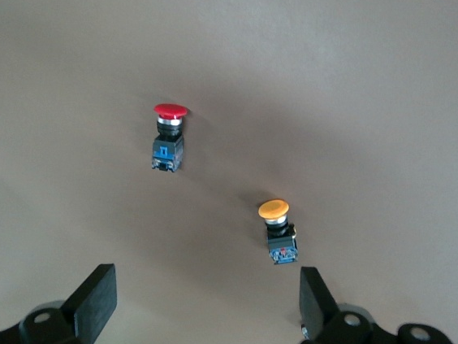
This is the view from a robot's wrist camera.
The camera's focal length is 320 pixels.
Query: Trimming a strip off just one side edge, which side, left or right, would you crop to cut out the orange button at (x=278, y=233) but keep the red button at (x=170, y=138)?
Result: right
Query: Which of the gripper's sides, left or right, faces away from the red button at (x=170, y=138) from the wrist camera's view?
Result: right
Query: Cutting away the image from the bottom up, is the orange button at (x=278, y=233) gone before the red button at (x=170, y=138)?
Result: yes
